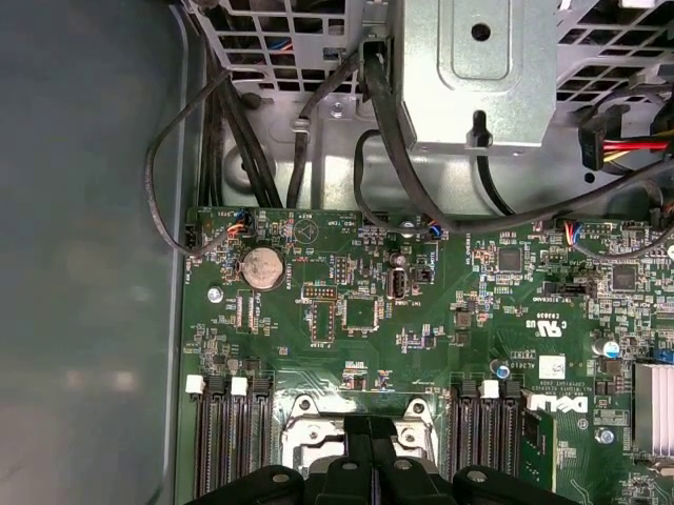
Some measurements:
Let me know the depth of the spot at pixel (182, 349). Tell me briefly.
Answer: Close to 8.1 inches.
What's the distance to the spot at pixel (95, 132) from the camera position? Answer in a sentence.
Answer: That's 5.2 inches.
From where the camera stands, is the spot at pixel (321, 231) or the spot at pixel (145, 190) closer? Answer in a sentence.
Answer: Pretty sure it's the spot at pixel (145, 190).
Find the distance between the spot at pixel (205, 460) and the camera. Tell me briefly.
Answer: Approximately 7.9 inches.
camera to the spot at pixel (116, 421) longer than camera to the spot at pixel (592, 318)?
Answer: no
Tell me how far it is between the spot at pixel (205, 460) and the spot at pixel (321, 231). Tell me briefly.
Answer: ~4.9 inches
